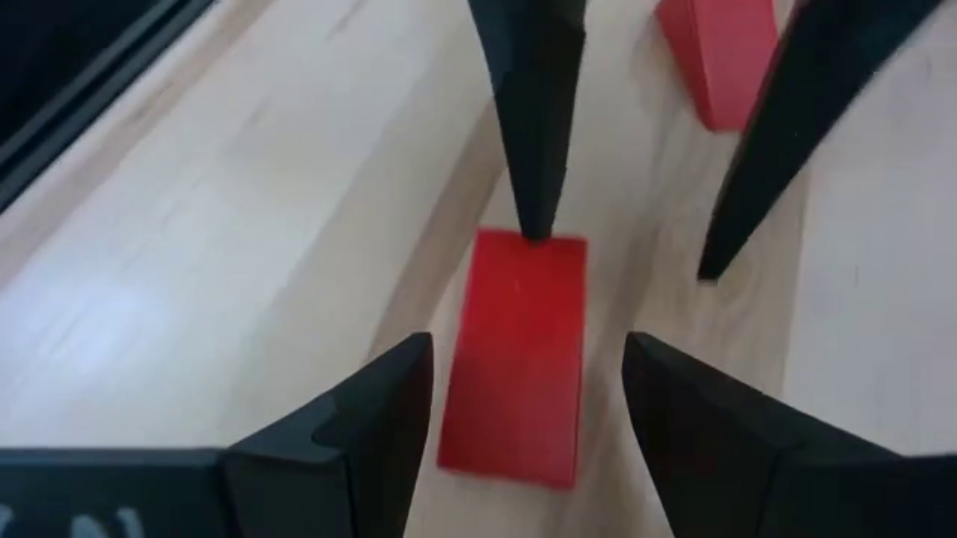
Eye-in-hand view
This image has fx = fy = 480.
> Width across the red block at (x=510, y=426), please. Answer in cm.
2.8 cm
> Estimate the actual length of the red block at (x=510, y=426). Answer in cm.
5.4 cm
